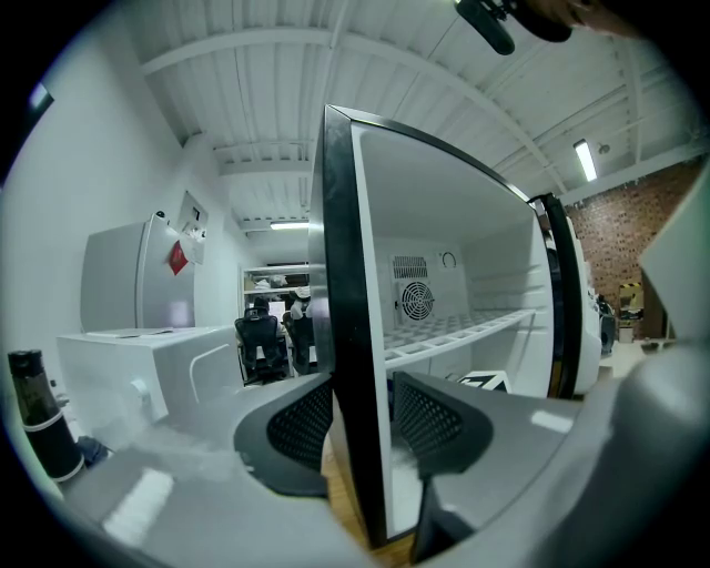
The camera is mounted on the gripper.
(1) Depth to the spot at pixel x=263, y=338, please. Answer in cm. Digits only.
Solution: 191.5
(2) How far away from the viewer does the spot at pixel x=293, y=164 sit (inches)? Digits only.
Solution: 69.7
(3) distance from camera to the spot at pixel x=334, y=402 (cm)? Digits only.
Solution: 9.2
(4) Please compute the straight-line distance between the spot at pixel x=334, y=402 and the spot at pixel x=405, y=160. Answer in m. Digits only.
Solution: 0.215
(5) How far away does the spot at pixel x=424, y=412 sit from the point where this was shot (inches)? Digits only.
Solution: 2.6
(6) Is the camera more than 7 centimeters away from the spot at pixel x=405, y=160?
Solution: yes
